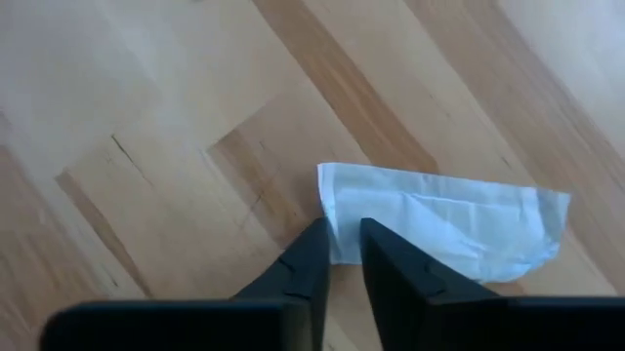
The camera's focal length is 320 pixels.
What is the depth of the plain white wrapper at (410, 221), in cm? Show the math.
Physical size ~ 8.4 cm
Edges: (325, 211), (559, 240)
Apparent size = sqrt((559 - 325)**2 + (240 - 211)**2) = 236 px
Distance from the camera = focal length * physical size / apparent size = 320 * 8.4 / 236 = 11.4 cm
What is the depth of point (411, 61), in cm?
10.7
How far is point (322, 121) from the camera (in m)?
0.105
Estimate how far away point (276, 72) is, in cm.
10.3
